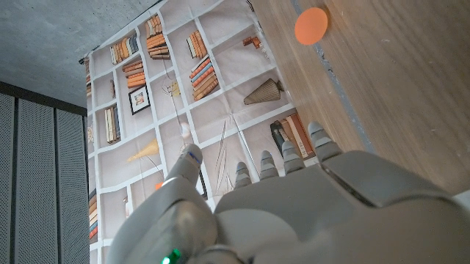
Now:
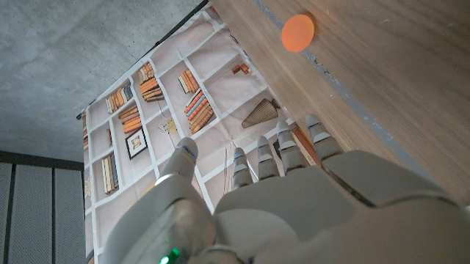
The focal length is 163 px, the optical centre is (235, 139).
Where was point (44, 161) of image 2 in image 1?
[45, 100]
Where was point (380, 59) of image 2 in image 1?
[374, 72]
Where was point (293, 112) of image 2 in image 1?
[295, 98]
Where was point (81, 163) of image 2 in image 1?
[83, 109]
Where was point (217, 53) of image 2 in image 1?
[231, 19]
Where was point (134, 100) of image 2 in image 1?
[139, 54]
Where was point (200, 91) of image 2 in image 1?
[208, 58]
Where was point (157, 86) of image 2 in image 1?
[164, 44]
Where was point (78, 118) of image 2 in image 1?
[80, 62]
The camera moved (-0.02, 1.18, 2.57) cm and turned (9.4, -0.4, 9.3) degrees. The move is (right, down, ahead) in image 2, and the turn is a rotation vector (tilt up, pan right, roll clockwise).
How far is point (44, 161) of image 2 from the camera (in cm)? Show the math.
Match in image 1: (45, 100)
Lens distortion: small
Corrected for the turn = (45, 100) rotated by (-9.4, 0.4, -9.3) degrees = (48, 158)
Shift in x = 48 − 44 = 4 px, too small to triangulate
Depth by eye ≈ 112.1 cm
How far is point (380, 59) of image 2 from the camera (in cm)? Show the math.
Match in image 1: (374, 72)
Lens distortion: small, but non-square pixels can throw off triangulation
Depth by eye ≈ 15.9 cm
